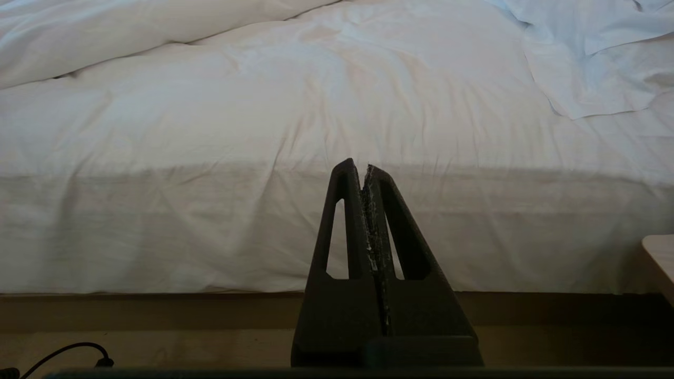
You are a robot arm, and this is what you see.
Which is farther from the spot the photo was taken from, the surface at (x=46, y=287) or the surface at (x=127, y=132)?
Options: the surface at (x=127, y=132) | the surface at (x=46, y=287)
the surface at (x=46, y=287)
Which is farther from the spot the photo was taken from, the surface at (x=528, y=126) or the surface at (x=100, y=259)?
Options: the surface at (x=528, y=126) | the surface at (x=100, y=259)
the surface at (x=100, y=259)
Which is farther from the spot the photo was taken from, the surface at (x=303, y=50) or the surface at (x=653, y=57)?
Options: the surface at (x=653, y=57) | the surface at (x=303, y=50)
the surface at (x=303, y=50)
